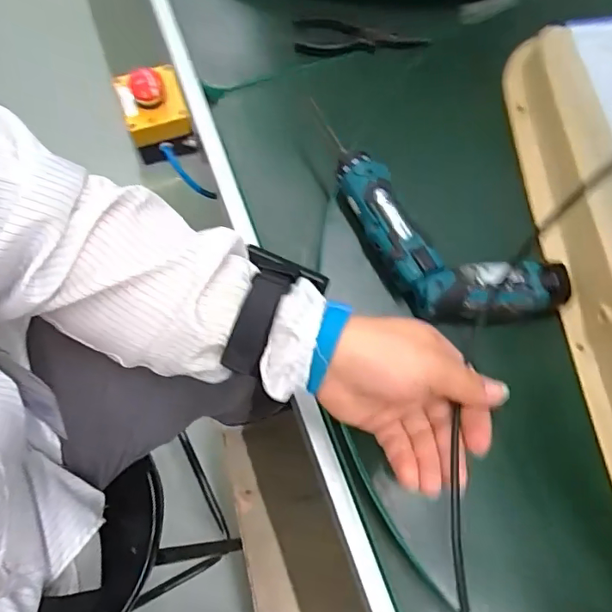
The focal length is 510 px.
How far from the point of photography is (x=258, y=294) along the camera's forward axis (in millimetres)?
340

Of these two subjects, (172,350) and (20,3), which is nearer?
(172,350)

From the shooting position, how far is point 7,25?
148.5 cm

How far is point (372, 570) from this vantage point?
0.449 meters

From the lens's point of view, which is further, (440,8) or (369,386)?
(440,8)

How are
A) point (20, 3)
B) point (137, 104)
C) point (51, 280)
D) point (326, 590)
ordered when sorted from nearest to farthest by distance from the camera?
point (51, 280) → point (137, 104) → point (326, 590) → point (20, 3)

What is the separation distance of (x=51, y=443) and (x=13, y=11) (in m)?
1.568

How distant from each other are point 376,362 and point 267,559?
0.568 m

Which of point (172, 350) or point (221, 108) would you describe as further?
point (221, 108)

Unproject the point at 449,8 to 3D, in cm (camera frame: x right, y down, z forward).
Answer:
(16.5, -34.3, 58.5)

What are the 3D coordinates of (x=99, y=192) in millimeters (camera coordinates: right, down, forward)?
(-137, -75, 337)

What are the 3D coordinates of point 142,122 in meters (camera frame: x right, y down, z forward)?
(-0.185, -0.207, 0.573)

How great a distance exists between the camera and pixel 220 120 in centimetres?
58.7

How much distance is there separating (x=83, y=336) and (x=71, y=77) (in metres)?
1.520

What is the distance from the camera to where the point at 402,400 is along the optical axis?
0.333 m

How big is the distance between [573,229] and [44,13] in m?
1.628

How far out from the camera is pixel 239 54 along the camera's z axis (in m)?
0.622

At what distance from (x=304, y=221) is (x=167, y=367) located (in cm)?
29.2

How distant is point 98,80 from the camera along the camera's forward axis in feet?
5.126

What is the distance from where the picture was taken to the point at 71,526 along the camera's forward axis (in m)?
0.384

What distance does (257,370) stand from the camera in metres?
0.332

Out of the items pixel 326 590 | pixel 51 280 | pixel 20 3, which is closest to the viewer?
pixel 51 280

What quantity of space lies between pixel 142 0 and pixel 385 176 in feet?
4.451
